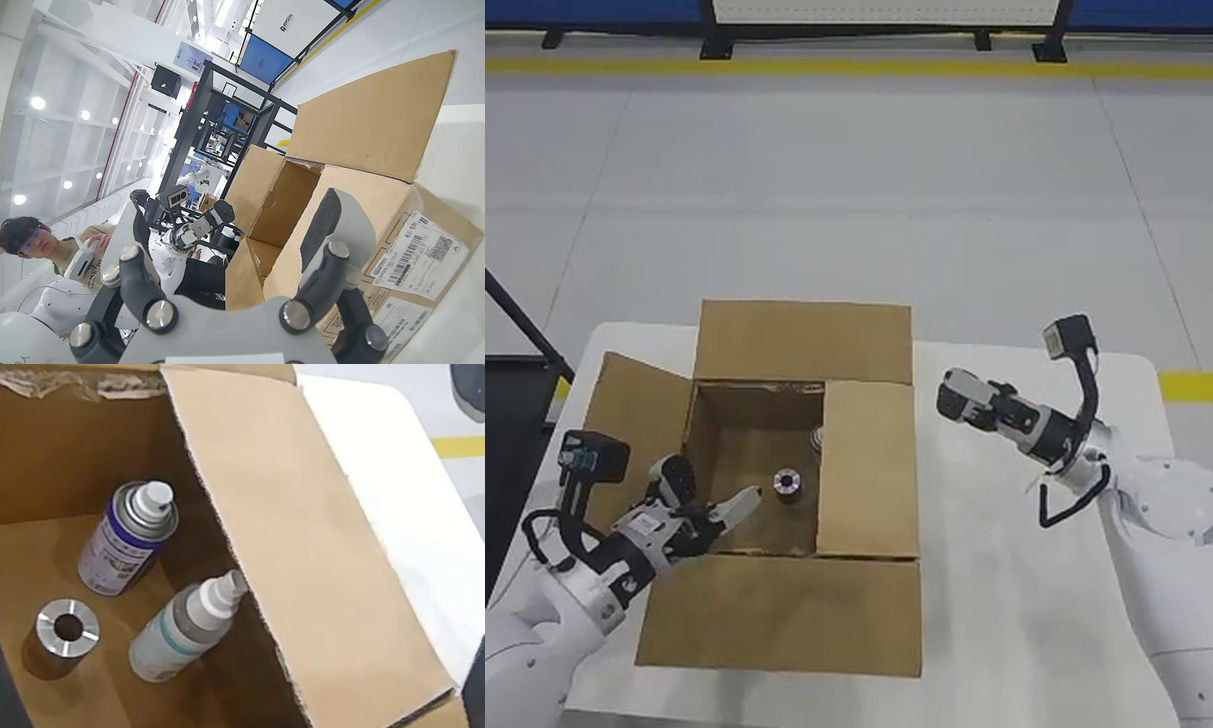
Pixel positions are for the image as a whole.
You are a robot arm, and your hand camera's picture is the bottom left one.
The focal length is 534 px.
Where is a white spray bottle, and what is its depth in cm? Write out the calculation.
Position in the image: (176, 632)
Edges: (167, 603), (211, 647)
Size in the image = sqrt((211 - 167)^2 + (647 - 603)^2) = 62 px
Actual size: about 3.9 cm
Depth = focal length * actual size / size in the image = 534 * 3.9 / 62 = 33.6 cm
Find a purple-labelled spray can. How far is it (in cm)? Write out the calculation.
Position in the image: (124, 538)
Edges: (100, 521), (157, 553)
Size in the image = sqrt((157 - 100)^2 + (553 - 521)^2) = 65 px
Actual size: about 4.1 cm
Depth = focal length * actual size / size in the image = 534 * 4.1 / 65 = 33.7 cm
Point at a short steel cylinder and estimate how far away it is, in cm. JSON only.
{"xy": [60, 640], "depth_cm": 32.3}
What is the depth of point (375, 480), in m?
0.664
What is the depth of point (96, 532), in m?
0.355
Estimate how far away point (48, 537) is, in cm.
39.9
